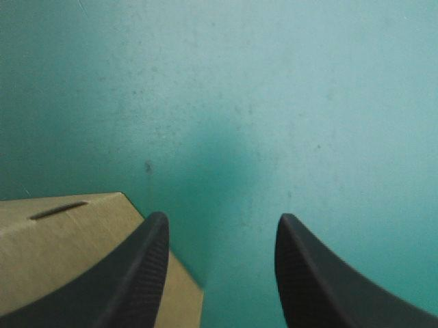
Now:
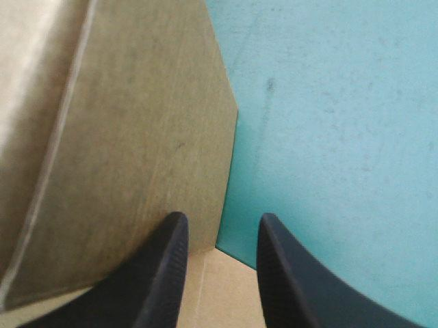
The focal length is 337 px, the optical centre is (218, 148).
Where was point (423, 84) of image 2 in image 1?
[277, 145]
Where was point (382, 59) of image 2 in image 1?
[240, 127]
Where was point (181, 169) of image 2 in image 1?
out of view
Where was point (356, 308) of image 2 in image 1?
on the gripper
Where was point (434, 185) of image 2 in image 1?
hidden
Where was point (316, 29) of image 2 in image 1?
[178, 107]
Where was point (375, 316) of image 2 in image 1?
on the gripper
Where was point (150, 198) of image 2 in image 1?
out of view
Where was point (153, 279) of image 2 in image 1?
on the gripper
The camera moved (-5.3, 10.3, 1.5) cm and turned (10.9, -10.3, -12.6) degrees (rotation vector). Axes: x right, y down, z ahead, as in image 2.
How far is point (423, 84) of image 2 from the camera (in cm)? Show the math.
Match in image 1: (277, 145)
Lens distortion: small
Corrected for the turn = (277, 145) rotated by (-10.9, 10.3, 12.6) degrees = (336, 232)
Parallax in y = 232 − 84 = 148 px
Pixels from centre = 232 − 148 = 84 px
Depth = (focal length × move down − pixels from centre × move ahead) ÷ parallax = (337 × 10.3 − 84 × 1.5) ÷ 148 = (3471.1 − 126) ÷ 148 = 3345.1 ÷ 148 = 22.6 cm
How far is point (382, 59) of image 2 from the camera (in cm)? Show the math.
Match in image 1: (240, 127)
Lens distortion: small
Corrected for the turn = (240, 127) rotated by (-10.9, 10.3, 12.6) degrees = (299, 204)
Parallax in y = 204 − 59 = 145 px
Pixels from centre = 204 − 148 = 56 px
Depth = (focal length × move down − pixels from centre × move ahead) ÷ parallax = (337 × 10.3 − 56 × 1.5) ÷ 145 = (3471.1 − 84) ÷ 145 = 3387.1 ÷ 145 = 23.4 cm
